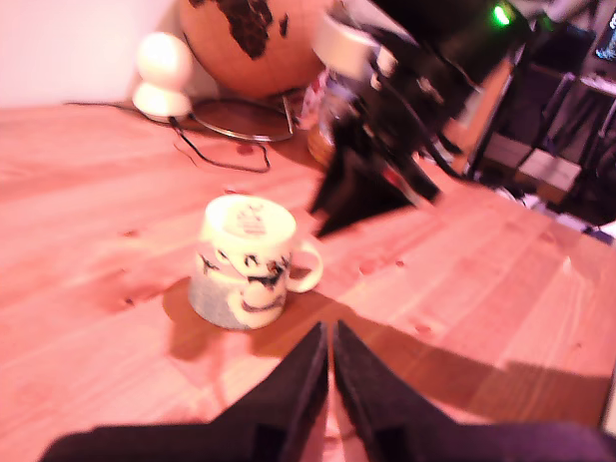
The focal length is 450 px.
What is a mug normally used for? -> It is used for drinking hot drinks such as coffee or tea.
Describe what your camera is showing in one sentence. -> A decorated mug sits upside down on a wooden table, with another robot arm's dark gripper reaching in beside it and a globe in the background.
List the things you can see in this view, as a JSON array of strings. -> ["upside-down mug", "wooden table", "globe", "small white rounded object", "black cable", "robot arm with a dark gripper", "green light", "dark gripper fingers at the bottom edge"]
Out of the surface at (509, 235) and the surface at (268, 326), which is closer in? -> surface at (268, 326)
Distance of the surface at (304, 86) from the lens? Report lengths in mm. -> 712
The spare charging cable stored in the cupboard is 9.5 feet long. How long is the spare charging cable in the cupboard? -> 9.5 feet
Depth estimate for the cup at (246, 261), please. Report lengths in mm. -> 333
